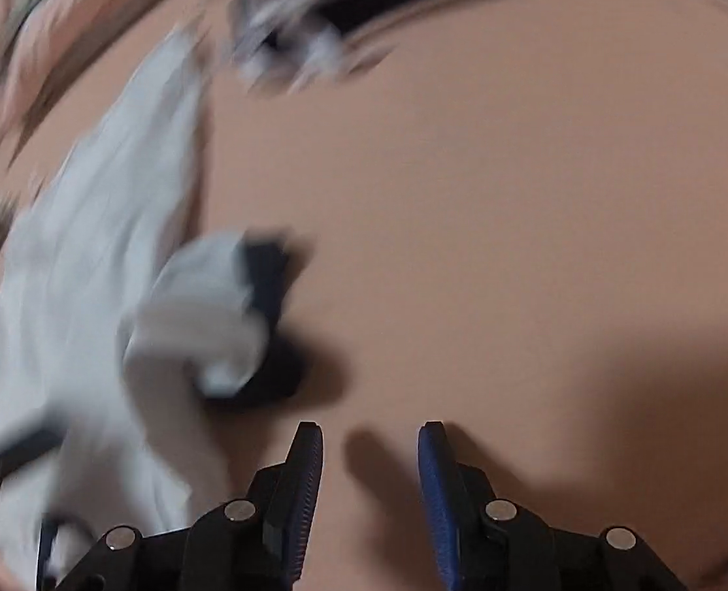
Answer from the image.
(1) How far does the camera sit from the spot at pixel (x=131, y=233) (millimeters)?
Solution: Roughly 222 millimeters.
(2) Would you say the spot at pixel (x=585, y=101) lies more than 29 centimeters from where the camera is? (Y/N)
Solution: N.
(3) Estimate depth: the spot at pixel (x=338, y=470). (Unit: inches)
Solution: Roughly 5.3 inches.
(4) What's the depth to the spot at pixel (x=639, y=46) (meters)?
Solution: Roughly 0.133 meters.
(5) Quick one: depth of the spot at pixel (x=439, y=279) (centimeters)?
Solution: Roughly 14.1 centimeters.
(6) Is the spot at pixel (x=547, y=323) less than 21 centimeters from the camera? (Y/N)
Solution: Y.
